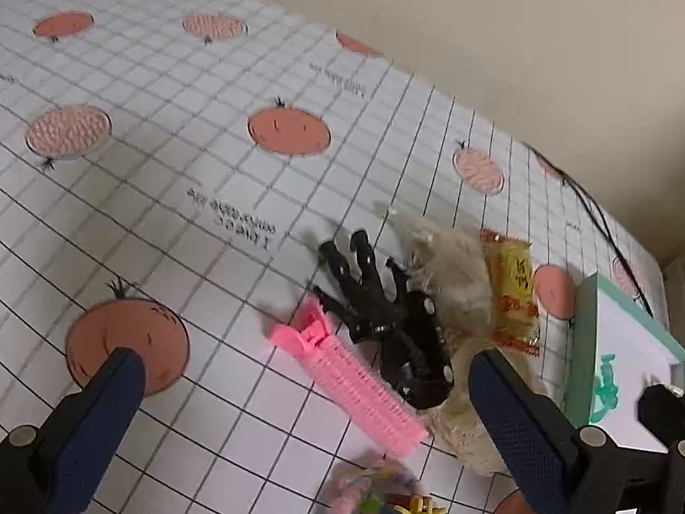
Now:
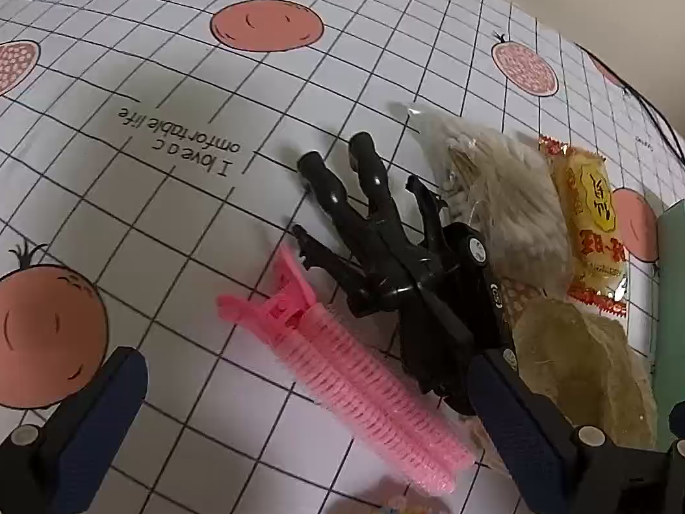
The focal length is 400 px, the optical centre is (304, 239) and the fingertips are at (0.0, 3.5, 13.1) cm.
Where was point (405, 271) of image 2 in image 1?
[384, 316]
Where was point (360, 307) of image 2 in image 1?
[356, 337]
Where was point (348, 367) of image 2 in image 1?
[352, 371]
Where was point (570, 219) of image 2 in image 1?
[496, 288]
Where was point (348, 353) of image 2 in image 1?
[350, 365]
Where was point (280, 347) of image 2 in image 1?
[307, 361]
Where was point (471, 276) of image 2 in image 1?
[426, 321]
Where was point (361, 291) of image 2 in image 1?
[357, 327]
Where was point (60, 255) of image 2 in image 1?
[150, 293]
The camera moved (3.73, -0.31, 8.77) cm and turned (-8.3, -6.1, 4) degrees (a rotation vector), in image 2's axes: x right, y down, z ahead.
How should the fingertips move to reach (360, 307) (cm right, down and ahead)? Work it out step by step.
Same point in image 1: (356, 337)
Lens distortion: small
Corrected for the turn = (356, 337) rotated by (8.3, 6.1, -4) degrees = (403, 273)
Disparity in x = 403 - 360 = 43 px
Pixels from centre = 403 - 304 = 99 px
Depth = (focal length * move right - pixels from centre * move ahead) / disparity = (400 * 3.73 - 99 * 8.77) / 43 = (1492 - 868.23) / 43 = 623.77 / 43 = 14.5 cm
Right of the camera = (x - centre x) * depth / focal length = (360 - 304) * 14.5 / 400 = 2.0 cm
Down from the camera = (y - centre y) * depth / focal length = (307 - 239) * 14.5 / 400 = 2.5 cm
From the fingertips = (right, down, depth) - fingertips = (2.0, 2.5, 14.5) - (0.0, 3.5, 13.1) = (2.0, -1.0, 1.4) cm
If I closed now, would that point be between the fingertips? no
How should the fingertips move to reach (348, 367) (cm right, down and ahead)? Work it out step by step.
Same point in image 1: (352, 371)
Lens distortion: small
Corrected for the turn = (352, 371) rotated by (8.3, 6.1, -4) degrees = (400, 306)
Disparity in y = 306 - 367 = -61 px
Pixels from centre = 306 - 239 = 67 px
Depth = (focal length * move down - pixels from centre * move ahead) / disparity = (400 * (-0.31) - 67 * 8.77) / (-61) = (-124 - 587.59) / (-61) = -711.59 / (-61) = 11.7 cm
Right of the camera ~ 1.3 cm
Down from the camera ~ 3.9 cm
From the fingertips = (right, down, depth) - fingertips = (1.3, 3.9, 11.7) - (0.0, 3.5, 13.1) = (1.3, 0.4, -1.4) cm
If I closed now, would that point be between the fingertips? yes
